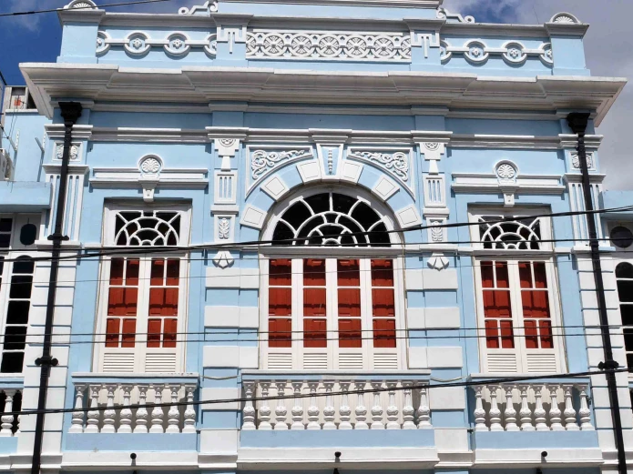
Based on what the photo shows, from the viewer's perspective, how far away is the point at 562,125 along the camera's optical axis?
43.1ft

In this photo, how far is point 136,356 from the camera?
11781mm

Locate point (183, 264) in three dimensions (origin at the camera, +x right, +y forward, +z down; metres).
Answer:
(-1.91, 12.23, 0.39)

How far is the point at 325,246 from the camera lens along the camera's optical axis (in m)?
12.4

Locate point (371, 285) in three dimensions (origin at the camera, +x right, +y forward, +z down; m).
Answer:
(0.80, 12.38, 0.70)

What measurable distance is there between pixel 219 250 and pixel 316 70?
10.4 ft

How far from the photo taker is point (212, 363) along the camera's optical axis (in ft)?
37.9

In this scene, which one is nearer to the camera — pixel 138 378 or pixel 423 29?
pixel 138 378

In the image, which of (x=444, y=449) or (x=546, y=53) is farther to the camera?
(x=546, y=53)

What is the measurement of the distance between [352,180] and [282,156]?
112 centimetres

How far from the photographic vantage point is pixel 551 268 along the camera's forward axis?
12570 mm

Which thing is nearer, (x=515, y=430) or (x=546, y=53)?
(x=515, y=430)

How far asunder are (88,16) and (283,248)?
4804 mm

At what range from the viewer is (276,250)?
40.5ft

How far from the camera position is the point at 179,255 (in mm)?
12300

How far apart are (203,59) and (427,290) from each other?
16.3 ft

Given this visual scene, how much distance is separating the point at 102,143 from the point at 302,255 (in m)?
3.45

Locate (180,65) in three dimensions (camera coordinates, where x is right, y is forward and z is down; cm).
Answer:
(-210, 1317, -265)

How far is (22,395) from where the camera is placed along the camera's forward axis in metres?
11.5

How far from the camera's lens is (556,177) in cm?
1289

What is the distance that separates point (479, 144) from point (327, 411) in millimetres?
4764
